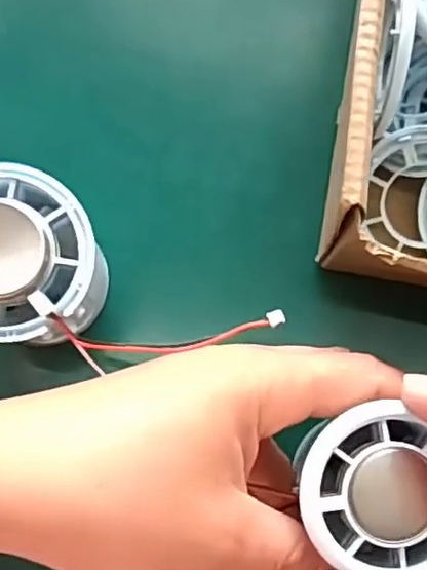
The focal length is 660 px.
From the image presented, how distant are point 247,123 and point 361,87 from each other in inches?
3.33

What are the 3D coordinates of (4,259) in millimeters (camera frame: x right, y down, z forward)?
(-63, -7, 209)

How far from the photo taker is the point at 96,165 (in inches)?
10.74

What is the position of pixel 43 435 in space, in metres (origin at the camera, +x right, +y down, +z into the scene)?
(-0.045, 0.040, 0.175)

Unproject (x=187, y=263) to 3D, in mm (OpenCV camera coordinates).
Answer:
(-10, -8, 271)

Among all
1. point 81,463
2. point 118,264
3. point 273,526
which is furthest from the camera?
point 118,264

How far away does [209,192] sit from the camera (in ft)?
0.90

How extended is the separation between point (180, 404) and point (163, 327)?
0.279ft

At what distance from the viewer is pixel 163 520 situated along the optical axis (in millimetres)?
174

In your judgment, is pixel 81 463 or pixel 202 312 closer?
pixel 81 463

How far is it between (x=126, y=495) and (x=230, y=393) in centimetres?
4.0

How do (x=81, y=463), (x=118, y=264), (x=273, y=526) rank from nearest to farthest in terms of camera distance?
(x=81, y=463) < (x=273, y=526) < (x=118, y=264)

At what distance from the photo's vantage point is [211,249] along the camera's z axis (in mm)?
271

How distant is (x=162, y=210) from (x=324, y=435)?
0.389ft

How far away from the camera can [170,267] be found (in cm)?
27.0

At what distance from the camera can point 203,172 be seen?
0.28 metres

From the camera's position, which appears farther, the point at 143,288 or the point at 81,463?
the point at 143,288

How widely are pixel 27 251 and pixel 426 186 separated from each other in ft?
0.50

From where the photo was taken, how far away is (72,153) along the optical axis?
0.902ft

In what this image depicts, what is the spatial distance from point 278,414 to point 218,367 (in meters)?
0.02

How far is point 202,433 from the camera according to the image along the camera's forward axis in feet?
0.60

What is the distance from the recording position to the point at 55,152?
0.27 m

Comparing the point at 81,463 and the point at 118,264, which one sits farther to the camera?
the point at 118,264
